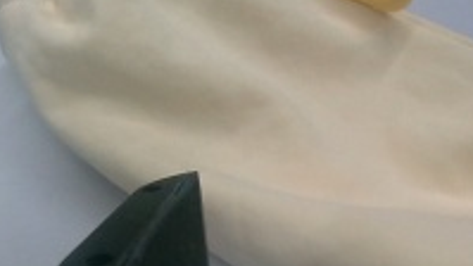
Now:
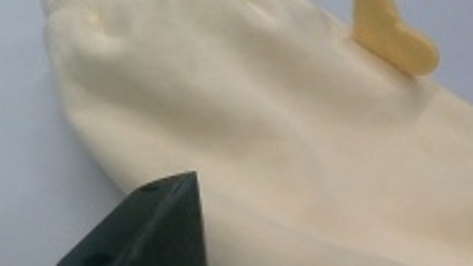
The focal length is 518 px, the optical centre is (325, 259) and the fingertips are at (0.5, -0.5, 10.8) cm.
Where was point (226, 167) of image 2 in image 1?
[221, 143]
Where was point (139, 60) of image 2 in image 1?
[110, 43]
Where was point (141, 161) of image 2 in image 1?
[132, 154]
